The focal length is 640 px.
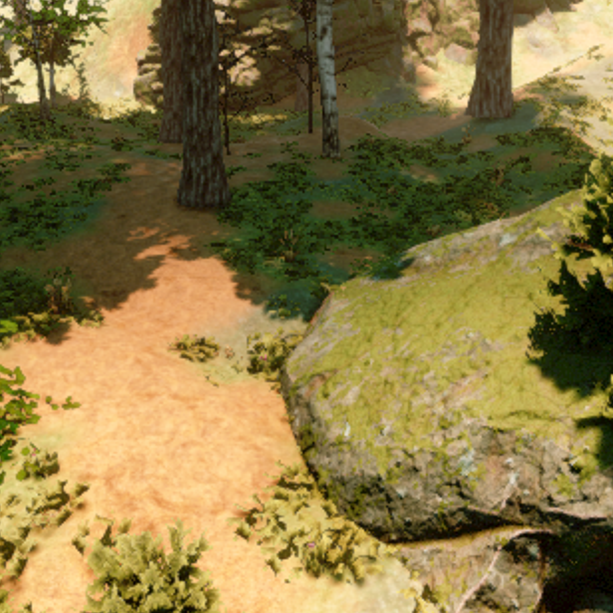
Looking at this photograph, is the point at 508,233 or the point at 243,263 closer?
the point at 508,233

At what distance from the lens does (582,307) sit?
8.17 metres

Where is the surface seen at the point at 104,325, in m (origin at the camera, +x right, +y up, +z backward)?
(-4.22, -0.33, -13.52)

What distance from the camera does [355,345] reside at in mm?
10915

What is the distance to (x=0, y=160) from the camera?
72.9 feet

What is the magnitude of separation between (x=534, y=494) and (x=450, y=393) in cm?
171

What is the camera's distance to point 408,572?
8522 mm

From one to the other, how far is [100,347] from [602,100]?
26.7 metres

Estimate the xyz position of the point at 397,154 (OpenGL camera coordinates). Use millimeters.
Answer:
(3464, 5882, -23745)

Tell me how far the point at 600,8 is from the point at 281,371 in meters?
39.6

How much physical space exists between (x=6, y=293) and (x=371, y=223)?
9.52 m

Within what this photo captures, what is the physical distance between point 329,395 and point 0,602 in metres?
5.06

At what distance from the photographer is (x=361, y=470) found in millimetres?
9146

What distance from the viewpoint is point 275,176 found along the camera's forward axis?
21.3m

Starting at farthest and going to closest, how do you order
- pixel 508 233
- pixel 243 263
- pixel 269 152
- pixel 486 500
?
pixel 269 152, pixel 243 263, pixel 508 233, pixel 486 500

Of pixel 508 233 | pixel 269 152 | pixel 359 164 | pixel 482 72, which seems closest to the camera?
pixel 508 233

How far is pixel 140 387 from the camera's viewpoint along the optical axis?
1143 centimetres

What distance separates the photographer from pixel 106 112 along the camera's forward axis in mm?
33850

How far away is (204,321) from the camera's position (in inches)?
535

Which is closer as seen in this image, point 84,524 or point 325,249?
point 84,524

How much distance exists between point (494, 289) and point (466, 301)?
1.66 feet

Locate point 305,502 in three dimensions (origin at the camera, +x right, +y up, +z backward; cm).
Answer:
(-1, -279, -959)

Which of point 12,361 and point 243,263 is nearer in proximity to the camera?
point 12,361
